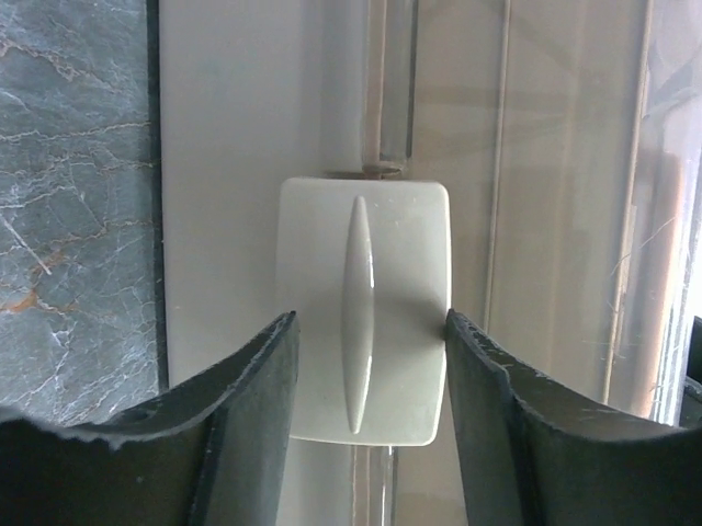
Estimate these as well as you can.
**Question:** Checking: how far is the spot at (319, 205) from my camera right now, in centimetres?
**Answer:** approximately 15.2 cm

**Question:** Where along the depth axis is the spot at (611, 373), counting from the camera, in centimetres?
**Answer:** approximately 16.3 cm

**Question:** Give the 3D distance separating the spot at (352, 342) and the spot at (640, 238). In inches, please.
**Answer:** approximately 4.1 in

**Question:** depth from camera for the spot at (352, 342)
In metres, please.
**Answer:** approximately 0.151 m

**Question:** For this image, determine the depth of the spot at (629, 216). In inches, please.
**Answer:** approximately 6.2 in

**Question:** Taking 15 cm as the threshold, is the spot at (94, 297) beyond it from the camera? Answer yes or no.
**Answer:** yes

